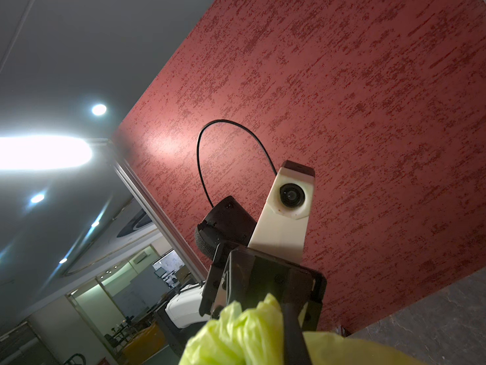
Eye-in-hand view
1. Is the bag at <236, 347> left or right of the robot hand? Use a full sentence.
To reach the bag at <236, 347>, the hand has to go left.
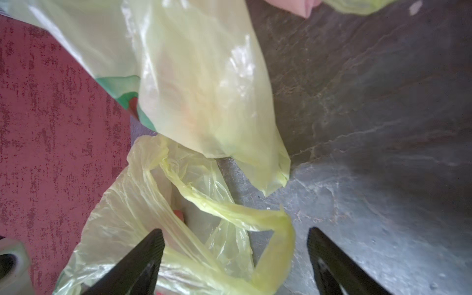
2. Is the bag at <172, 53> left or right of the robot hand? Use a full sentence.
To reach the bag at <172, 53>, the hand has to go left.
